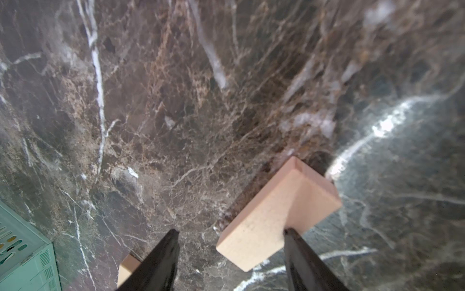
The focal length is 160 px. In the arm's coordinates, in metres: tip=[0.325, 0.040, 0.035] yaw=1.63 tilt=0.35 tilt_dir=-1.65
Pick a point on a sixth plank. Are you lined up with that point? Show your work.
Sixth plank: at (276, 214)
Going straight down, the gripper lands at: (237, 223)
Error right in the picture ≈ 0.023 m
Error up in the picture ≈ 0.015 m
Picture right, in the arm's axes = (cos(yaw), sin(yaw)) = (cos(1.63), sin(1.63)) = (-0.059, 0.998)
Picture up, in the arm's axes = (-sin(yaw), cos(yaw)) = (-0.998, -0.059)
Move = error right · picture right + error up · picture up = 0.023 · (-0.059, 0.998) + 0.015 · (-0.998, -0.059) = (-0.016, 0.022) m
Goal = tip + move = (0.325, 0.040) + (-0.016, 0.022) = (0.309, 0.062) m
Length of the move = √((-0.016)² + 0.022²) = 0.027 m
Lined up (within 0.02 m)? 0.027 ≥ 0.02, so no
